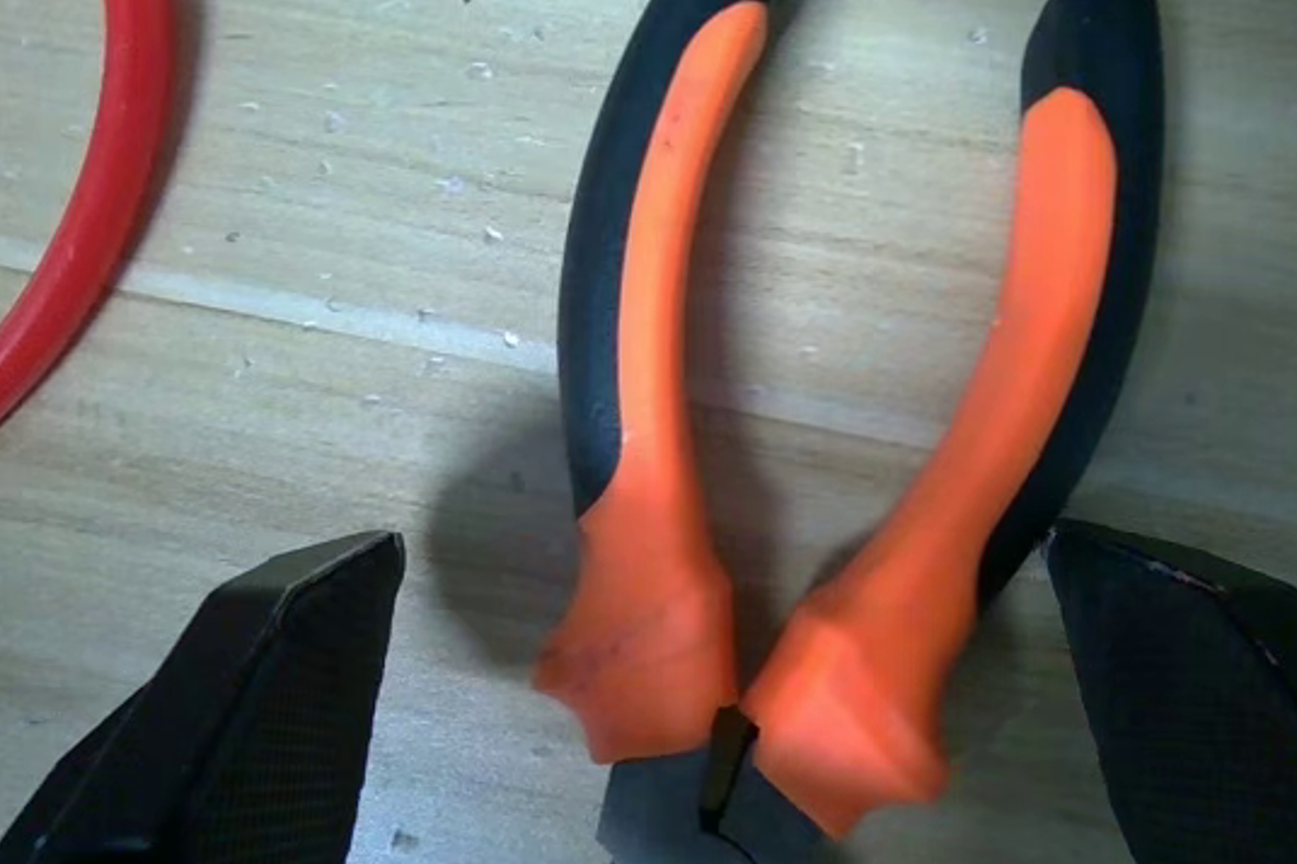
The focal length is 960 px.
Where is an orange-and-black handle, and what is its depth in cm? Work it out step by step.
Pixel: (843, 700)
Edge pixels: (814, 818), (1158, 21)
Size in pixels = √((1158 - 814)² + (818 - 21)²) = 868 px
Actual size ≈ 8.8 cm
Depth = focal length × actual size / size in pixels = 960 × 8.8 / 868 = 9.7 cm
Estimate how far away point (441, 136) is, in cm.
11.2
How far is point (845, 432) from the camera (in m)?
0.106
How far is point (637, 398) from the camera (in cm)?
9.5
